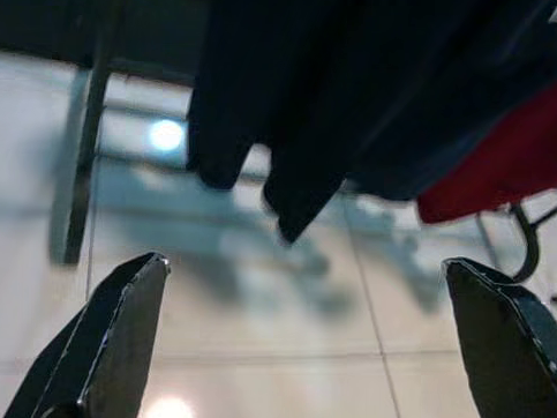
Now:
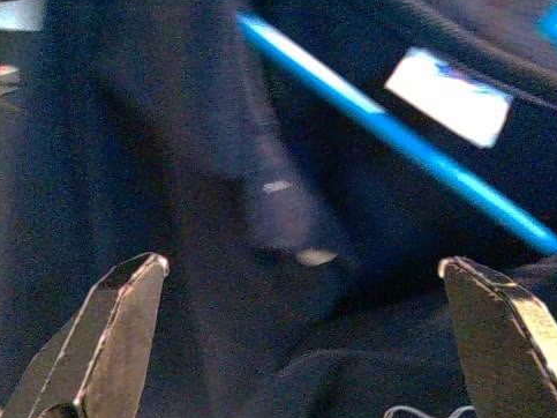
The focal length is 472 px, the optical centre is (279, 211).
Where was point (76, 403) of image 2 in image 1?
on the gripper
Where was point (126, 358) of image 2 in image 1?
on the gripper
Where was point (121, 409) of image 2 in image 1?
on the gripper
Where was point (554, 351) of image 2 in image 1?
on the gripper
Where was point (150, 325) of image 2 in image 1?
on the gripper
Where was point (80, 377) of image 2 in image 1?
on the gripper
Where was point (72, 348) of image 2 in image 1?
on the gripper
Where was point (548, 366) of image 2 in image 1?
on the gripper
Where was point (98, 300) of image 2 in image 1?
on the gripper
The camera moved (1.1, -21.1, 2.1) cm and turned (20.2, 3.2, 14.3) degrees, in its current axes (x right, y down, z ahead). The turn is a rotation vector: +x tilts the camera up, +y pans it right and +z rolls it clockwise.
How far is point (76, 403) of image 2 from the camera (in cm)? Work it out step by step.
In image 1: it moves with the camera, so can't triangulate
Depth by eye ≈ 6.7 cm
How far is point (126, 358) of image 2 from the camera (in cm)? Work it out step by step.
In image 1: it moves with the camera, so can't triangulate
Depth by eye ≈ 8.6 cm
